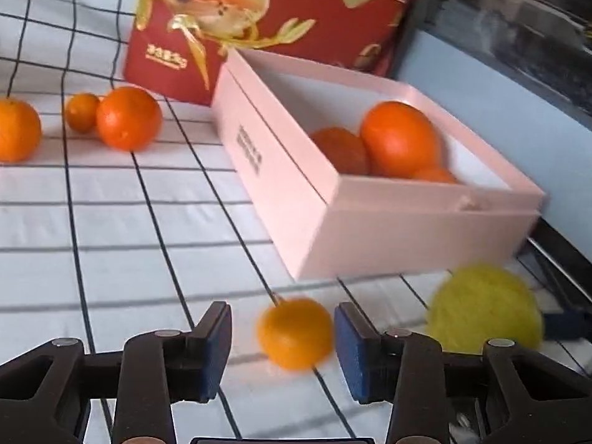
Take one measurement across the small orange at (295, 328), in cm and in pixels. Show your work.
Real size ≈ 3.4 cm
Opposite edges: (295, 297), (295, 371)
Size in the image = 371 - 297 = 74 px
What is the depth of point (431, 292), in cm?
28.3
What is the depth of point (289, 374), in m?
0.199
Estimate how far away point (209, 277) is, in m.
0.236
